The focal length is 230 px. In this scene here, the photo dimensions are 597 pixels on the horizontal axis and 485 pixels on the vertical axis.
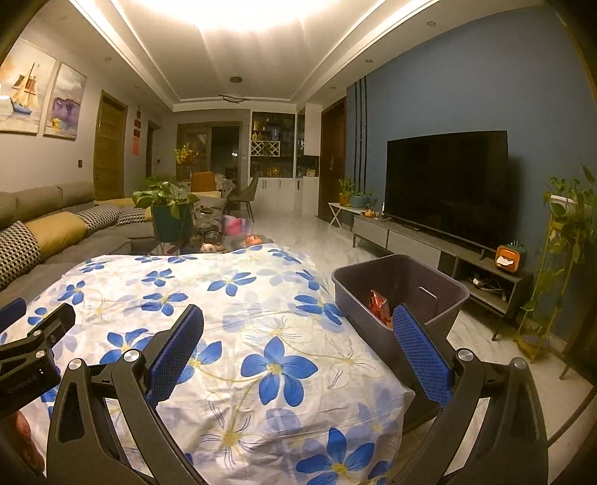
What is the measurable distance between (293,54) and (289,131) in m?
2.496

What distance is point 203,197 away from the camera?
7.088 ft

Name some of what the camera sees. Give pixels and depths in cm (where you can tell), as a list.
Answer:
- dark grey plastic bin (400, 287): 55.7 cm
- plant stand (550, 256)
- TV (447, 186): 157.9 cm

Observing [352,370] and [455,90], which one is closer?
[352,370]

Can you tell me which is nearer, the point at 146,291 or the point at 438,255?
the point at 146,291

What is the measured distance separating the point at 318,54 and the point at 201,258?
3.451m

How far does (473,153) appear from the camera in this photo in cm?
125.6

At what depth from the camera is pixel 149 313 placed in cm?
29.6

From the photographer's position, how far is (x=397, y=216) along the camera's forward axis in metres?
2.269

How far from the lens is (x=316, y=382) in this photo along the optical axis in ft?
0.725

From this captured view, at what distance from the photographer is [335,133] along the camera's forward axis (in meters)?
3.956

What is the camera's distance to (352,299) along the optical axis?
1.103 feet

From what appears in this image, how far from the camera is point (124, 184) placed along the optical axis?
9.750 feet

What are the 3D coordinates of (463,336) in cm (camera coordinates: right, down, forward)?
(96.4, 53.5, 100.3)

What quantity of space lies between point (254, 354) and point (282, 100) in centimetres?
557.9

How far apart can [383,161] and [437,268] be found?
1.719 m

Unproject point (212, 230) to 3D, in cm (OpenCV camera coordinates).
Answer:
(-48.3, -7.8, 126.2)

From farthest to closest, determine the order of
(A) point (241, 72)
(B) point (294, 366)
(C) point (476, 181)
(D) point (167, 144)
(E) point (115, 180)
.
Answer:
(D) point (167, 144)
(A) point (241, 72)
(E) point (115, 180)
(C) point (476, 181)
(B) point (294, 366)
